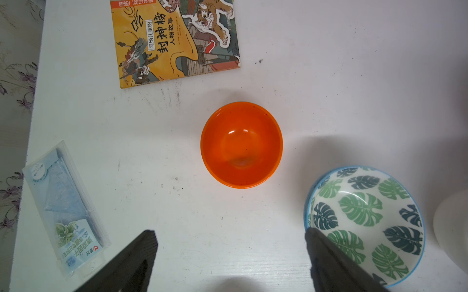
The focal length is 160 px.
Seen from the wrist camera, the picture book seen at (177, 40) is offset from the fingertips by 10.0 centimeters left.
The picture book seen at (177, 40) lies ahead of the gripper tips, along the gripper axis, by 29.4 centimeters.
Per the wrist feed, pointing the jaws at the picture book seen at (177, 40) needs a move up.
